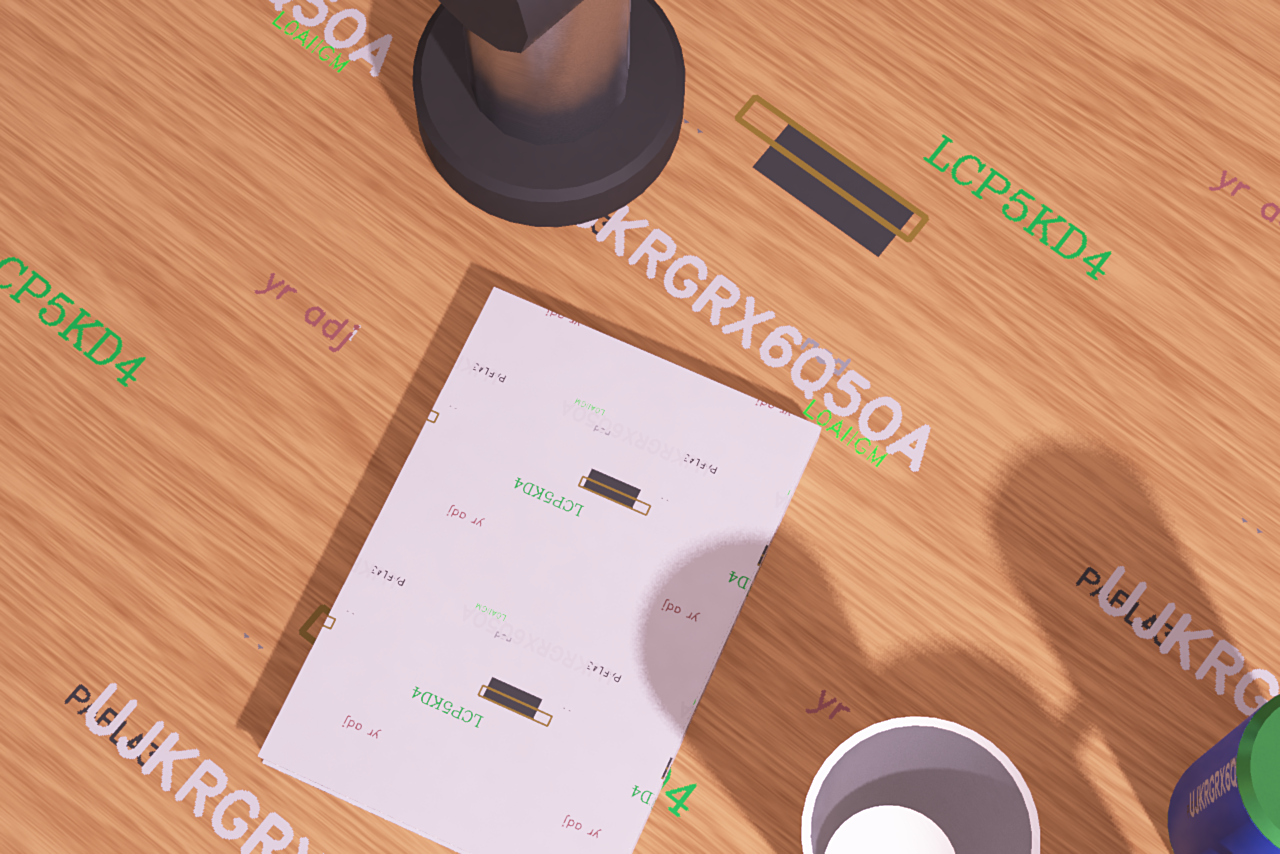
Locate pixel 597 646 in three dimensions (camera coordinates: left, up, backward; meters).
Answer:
(0.017, -0.088, -1.010)

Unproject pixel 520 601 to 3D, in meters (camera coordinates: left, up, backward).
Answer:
(0.048, -0.071, -1.015)

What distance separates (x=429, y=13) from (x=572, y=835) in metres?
0.374

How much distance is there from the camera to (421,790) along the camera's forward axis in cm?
99.0

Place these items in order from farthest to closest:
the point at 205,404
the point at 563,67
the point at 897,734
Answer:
the point at 205,404 → the point at 563,67 → the point at 897,734

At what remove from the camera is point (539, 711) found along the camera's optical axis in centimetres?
100.1

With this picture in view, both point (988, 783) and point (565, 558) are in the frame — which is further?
point (565, 558)

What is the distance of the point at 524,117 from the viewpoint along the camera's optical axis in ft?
3.397

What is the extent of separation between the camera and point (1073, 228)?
108.7cm

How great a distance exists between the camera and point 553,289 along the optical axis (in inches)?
42.29

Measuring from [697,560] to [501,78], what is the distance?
0.210m

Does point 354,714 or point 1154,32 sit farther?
point 1154,32

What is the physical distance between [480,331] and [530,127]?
8.8 cm

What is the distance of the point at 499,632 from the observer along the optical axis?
101.1 cm

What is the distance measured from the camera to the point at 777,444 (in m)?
1.038

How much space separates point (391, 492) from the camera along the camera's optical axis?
3.375ft

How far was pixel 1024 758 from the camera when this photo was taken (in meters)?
1.014

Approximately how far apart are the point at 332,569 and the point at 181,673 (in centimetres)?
7.4

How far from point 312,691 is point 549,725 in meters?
0.096

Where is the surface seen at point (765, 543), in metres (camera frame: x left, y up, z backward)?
(-0.051, -0.048, -1.024)

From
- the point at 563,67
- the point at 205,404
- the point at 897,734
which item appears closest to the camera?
the point at 897,734

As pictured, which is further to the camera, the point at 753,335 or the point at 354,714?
the point at 753,335

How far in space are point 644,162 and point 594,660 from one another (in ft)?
0.698
